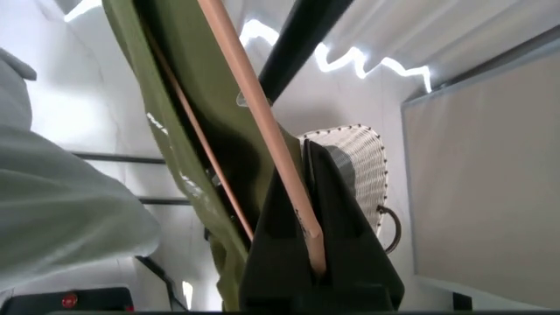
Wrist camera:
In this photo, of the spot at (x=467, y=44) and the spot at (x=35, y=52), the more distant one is the spot at (x=467, y=44).
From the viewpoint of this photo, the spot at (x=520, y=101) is 942 mm away.
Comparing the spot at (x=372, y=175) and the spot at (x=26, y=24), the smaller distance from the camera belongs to the spot at (x=372, y=175).
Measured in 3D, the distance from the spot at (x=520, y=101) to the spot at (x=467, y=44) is 375 mm.
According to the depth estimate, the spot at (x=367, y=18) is 1038 mm from the camera.
